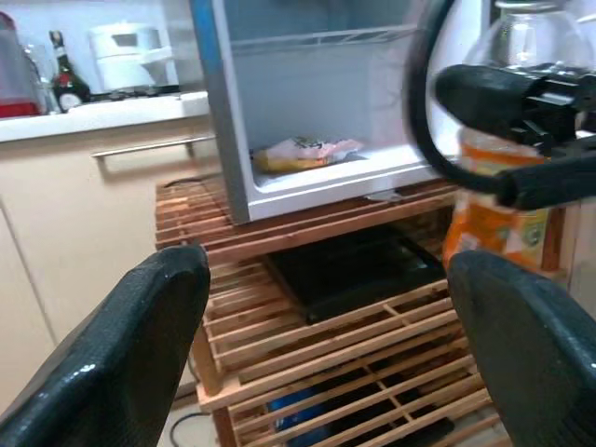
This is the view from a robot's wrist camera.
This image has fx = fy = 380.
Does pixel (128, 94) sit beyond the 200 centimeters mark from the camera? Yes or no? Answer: No
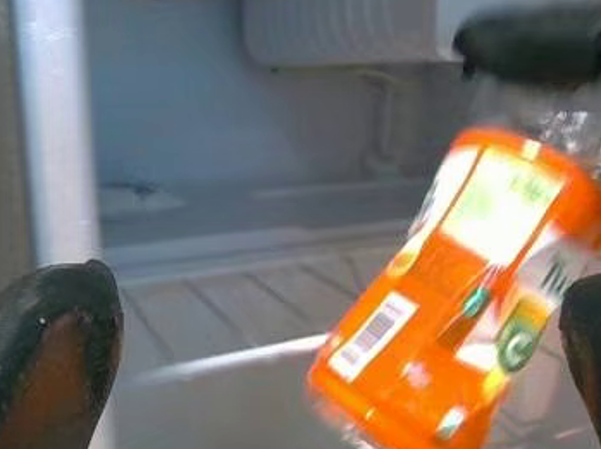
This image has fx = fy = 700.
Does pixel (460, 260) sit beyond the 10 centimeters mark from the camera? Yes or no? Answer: Yes
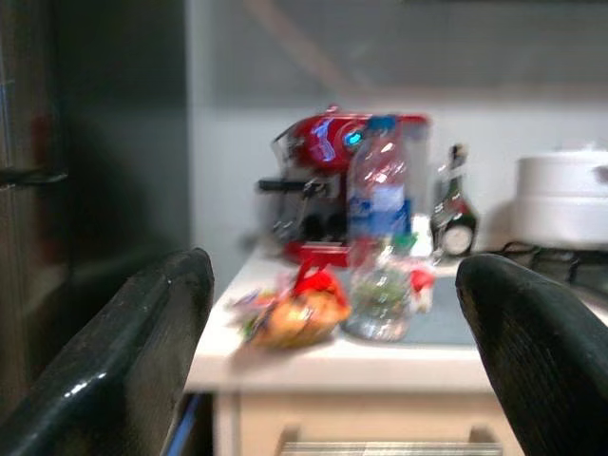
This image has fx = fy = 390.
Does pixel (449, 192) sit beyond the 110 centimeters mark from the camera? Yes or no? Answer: No
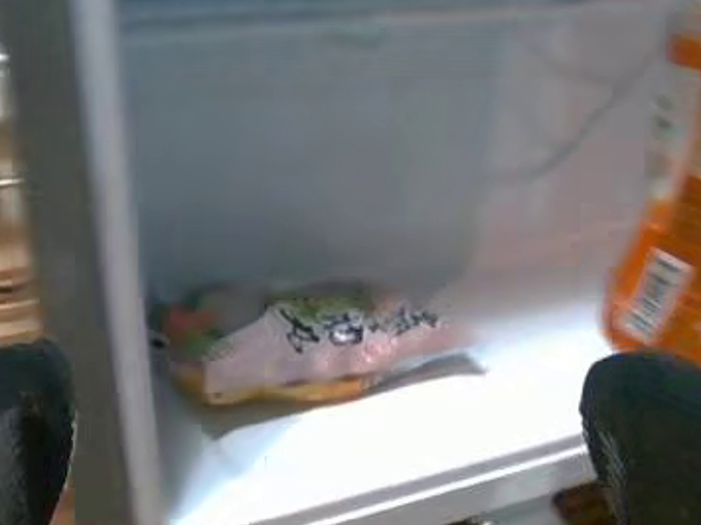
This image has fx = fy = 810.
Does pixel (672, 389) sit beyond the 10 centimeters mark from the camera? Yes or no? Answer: No
